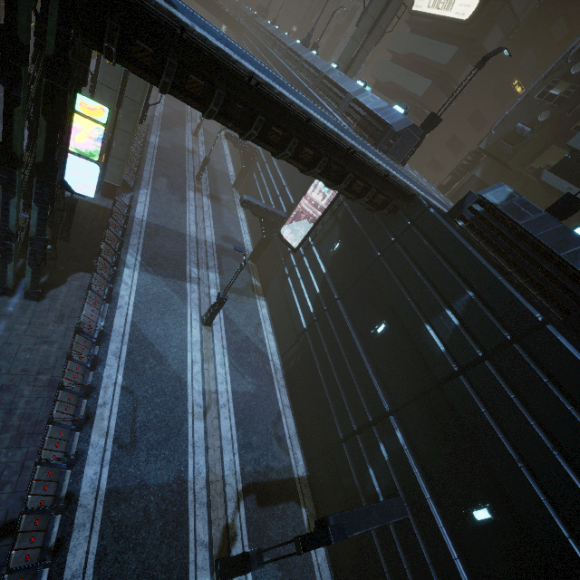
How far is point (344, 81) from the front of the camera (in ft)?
68.4

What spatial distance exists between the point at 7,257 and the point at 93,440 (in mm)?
7478

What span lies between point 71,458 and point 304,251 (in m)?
14.8

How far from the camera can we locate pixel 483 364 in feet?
29.7

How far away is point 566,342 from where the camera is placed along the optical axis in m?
7.70

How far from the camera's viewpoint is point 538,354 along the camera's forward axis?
8.04 meters

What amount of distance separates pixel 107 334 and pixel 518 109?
29740mm

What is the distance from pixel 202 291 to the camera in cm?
1848

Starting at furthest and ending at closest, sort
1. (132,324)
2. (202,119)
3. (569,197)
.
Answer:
(202,119)
(132,324)
(569,197)

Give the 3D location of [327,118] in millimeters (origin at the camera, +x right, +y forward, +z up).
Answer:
(1404, 10828, 6412)

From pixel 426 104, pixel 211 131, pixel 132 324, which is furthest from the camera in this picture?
pixel 211 131

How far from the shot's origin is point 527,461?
25.3 ft

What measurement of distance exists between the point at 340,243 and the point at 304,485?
1224 cm

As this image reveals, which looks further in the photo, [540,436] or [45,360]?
[45,360]

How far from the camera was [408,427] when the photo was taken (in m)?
10.8

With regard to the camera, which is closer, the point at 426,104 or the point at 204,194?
the point at 204,194

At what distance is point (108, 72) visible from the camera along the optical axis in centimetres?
1483

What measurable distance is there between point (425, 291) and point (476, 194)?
13.3ft

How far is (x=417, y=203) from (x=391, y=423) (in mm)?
9074

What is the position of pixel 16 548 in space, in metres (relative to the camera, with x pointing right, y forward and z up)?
(-7.09, 7.52, -6.71)

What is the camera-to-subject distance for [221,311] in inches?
720

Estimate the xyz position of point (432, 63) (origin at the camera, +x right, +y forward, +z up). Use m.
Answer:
(14.66, 29.78, 23.22)
